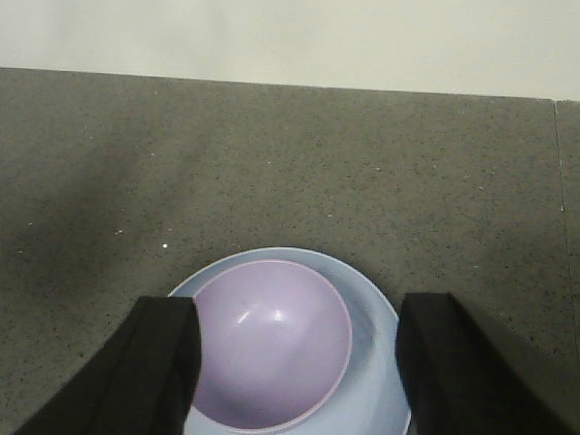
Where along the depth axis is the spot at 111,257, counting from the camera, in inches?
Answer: 20.5 in
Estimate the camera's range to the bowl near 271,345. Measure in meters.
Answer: 0.426 m
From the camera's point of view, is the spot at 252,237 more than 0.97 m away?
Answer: no
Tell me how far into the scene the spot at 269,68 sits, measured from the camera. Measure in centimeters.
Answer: 66.6 cm
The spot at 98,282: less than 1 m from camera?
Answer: yes
